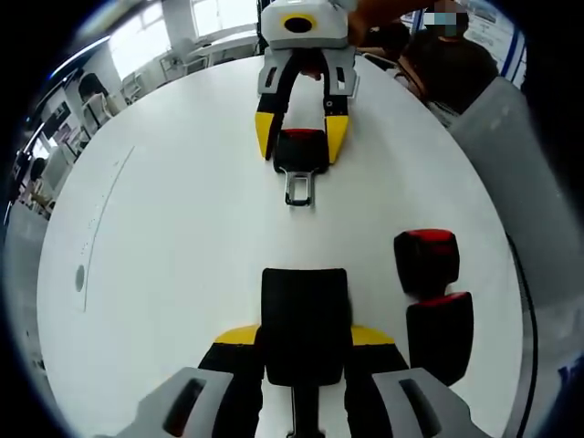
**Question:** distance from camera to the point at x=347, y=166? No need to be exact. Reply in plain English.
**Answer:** Seen from the camera, the point at x=347, y=166 lies at a depth of 7in.

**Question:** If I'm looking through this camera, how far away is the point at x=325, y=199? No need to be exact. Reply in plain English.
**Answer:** The distance from the camera to the point at x=325, y=199 is 7in.

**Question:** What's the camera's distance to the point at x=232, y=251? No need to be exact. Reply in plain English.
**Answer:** The point at x=232, y=251 has a depth from the camera of 6in.

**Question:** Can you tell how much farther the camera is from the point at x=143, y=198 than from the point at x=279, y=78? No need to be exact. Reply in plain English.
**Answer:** The extra depth of the point at x=143, y=198 over the point at x=279, y=78 is 1in.

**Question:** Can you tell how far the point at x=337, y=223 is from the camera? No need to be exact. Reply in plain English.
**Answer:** The point at x=337, y=223 sits 6in from the camera.

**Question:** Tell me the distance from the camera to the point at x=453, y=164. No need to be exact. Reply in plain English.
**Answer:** From the viewpoint of this photo, the point at x=453, y=164 is 8in away.

